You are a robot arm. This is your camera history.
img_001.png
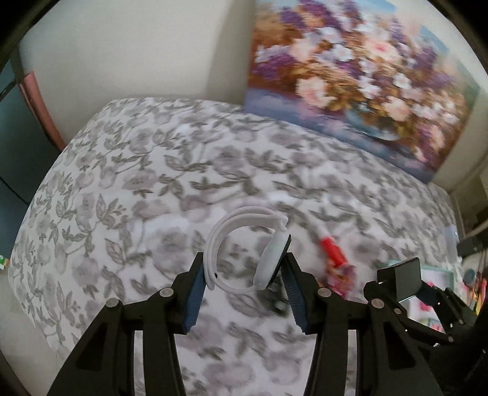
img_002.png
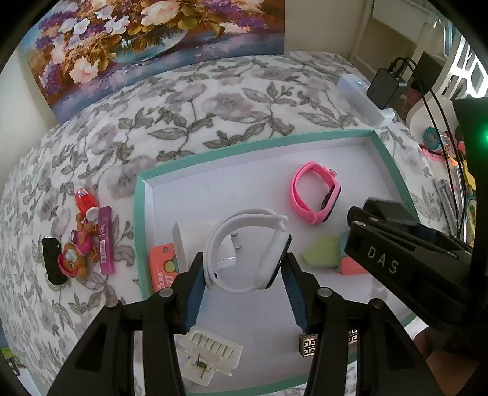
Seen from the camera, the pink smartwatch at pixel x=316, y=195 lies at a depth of 0.187 meters.
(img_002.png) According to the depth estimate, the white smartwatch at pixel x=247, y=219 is 0.116 meters from the camera.
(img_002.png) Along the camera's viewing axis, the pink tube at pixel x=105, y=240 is 0.169 meters out.
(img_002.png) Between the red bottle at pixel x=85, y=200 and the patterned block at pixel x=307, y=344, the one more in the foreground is the patterned block.
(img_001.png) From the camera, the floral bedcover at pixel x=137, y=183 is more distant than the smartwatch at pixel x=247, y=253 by 0.045 meters.
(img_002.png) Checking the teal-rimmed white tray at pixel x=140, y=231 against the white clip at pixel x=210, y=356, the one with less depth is the white clip.
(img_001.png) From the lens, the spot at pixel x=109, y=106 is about 0.445 meters away.
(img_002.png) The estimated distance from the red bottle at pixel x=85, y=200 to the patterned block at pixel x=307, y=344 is 0.293 meters.
